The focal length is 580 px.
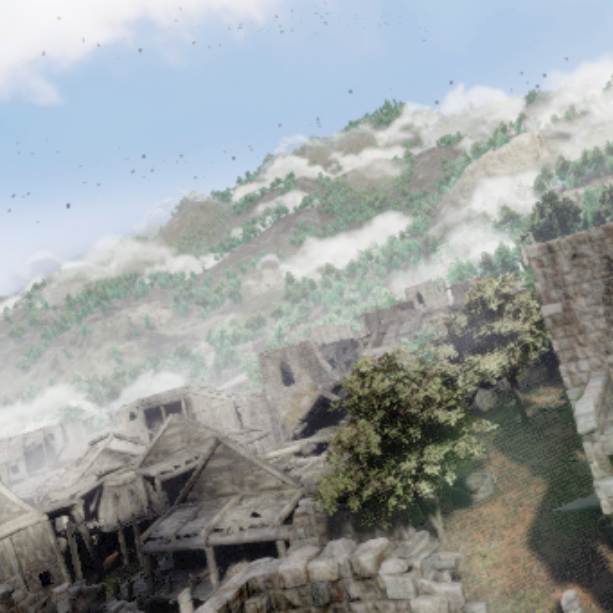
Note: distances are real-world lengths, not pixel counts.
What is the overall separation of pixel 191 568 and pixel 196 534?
12.5 ft

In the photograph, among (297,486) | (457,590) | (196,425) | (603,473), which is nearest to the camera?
(457,590)

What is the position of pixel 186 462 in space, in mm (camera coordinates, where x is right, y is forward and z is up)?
(-9251, 51419, -12515)

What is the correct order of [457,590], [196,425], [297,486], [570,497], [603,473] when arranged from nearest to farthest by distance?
1. [457,590]
2. [603,473]
3. [570,497]
4. [297,486]
5. [196,425]

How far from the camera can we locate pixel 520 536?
2108cm

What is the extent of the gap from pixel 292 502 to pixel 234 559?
558 cm

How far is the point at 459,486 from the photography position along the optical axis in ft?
86.4

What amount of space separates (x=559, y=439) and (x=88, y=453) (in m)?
47.6

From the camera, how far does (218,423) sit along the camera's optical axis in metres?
75.2

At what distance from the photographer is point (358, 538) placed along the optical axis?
22772 mm

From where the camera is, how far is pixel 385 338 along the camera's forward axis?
161ft

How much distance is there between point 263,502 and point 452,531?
34.1 feet

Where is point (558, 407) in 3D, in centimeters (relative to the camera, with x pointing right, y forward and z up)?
(1457, 3197, -584)

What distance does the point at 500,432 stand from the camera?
32575 millimetres

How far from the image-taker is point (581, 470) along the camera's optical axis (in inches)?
950

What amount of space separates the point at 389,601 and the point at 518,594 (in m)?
10.0

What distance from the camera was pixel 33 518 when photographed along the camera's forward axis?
42.4m

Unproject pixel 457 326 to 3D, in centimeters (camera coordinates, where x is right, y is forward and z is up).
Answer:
(842, 3103, -109)

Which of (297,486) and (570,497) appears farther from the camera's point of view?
(297,486)

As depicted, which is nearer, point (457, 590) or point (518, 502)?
point (457, 590)

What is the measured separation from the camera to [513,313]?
30.5 metres

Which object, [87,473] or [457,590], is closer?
[457,590]

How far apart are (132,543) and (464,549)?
34.5 meters
